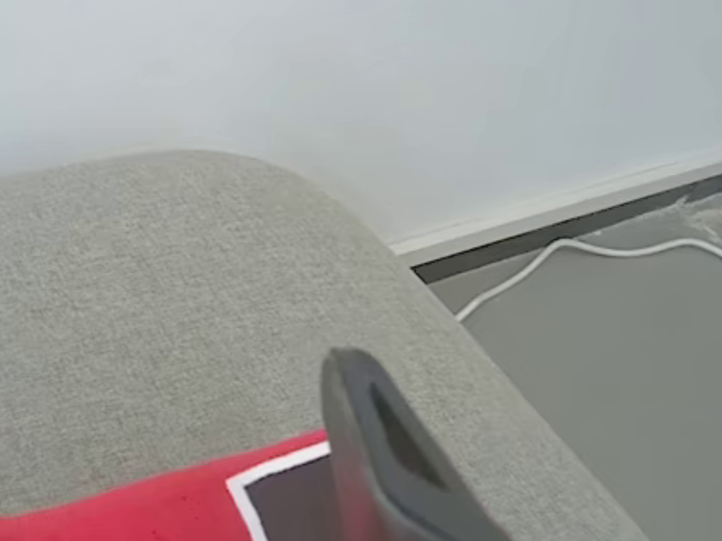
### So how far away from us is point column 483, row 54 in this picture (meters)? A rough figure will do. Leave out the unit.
0.60

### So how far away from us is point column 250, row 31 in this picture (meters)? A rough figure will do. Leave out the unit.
0.48

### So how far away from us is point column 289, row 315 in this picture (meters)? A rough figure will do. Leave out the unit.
0.32

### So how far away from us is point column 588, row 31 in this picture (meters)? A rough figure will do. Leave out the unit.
0.65

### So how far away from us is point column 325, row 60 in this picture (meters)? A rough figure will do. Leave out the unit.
0.53

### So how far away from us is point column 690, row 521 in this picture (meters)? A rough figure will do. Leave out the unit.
0.75

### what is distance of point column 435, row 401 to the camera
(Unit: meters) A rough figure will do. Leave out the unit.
0.31

